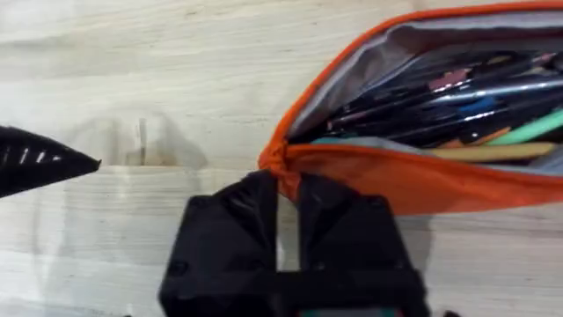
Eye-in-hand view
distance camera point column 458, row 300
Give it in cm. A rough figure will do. Looks like 23 cm.
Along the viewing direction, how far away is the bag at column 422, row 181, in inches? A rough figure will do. It's about 8 in away.
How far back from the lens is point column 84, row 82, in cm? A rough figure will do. The camera is 33 cm from point column 84, row 82.
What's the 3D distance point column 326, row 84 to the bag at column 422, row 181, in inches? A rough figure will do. 3 in or so.
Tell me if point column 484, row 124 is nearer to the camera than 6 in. Nope
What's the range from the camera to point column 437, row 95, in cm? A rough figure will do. Maybe 21 cm.
